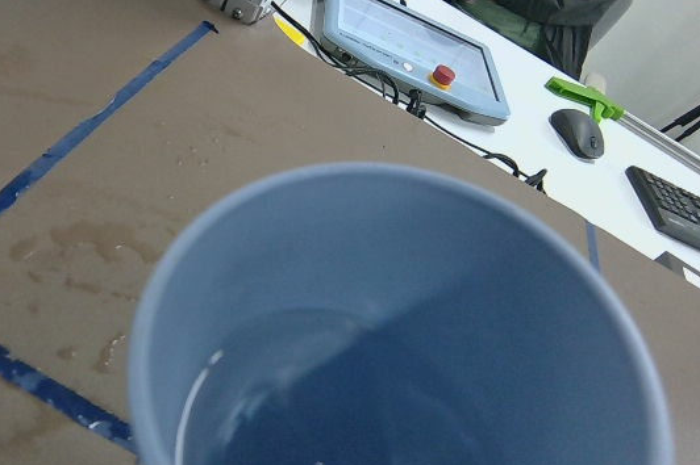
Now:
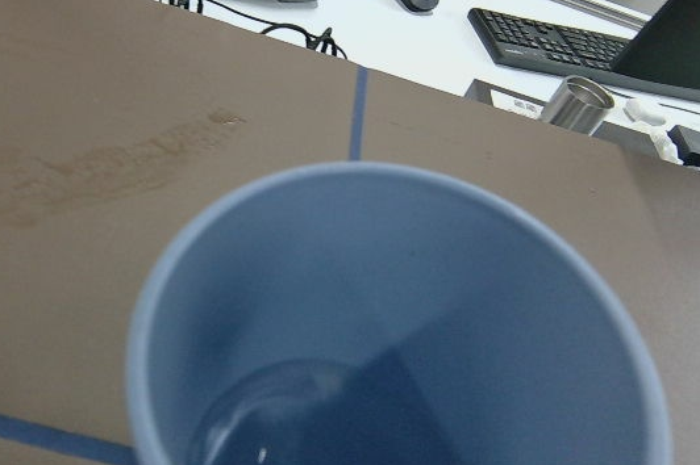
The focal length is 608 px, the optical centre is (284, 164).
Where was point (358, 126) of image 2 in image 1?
hidden
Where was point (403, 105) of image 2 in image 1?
[630, 273]
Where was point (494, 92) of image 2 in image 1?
[685, 269]
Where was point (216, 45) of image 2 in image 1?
[461, 169]
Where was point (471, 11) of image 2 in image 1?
[630, 168]
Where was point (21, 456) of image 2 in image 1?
out of view
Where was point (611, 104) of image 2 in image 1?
out of view
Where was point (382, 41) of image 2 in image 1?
[554, 182]
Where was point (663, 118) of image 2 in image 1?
out of view
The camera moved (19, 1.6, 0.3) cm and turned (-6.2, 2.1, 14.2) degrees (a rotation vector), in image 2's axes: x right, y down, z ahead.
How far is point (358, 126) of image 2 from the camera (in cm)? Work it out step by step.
In image 1: hidden, so can't triangulate
Estimated depth ≈ 51.8 cm
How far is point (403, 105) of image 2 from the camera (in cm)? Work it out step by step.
In image 1: (630, 273)
Lens distortion: small
With the camera's turn undone = (630, 273) rotated by (6.2, -2.1, -14.2) degrees = (607, 123)
Parallax in x = 607 − 403 = 204 px
Pixels from centre = 607 − 284 = 323 px
Depth = (focal length × move right − pixels from centre × move ahead) ÷ parallax = (608 × 19 − 323 × 0.3) ÷ 204 = (11552 − 96.9) ÷ 204 = 11455.1 ÷ 204 = 56.2 cm
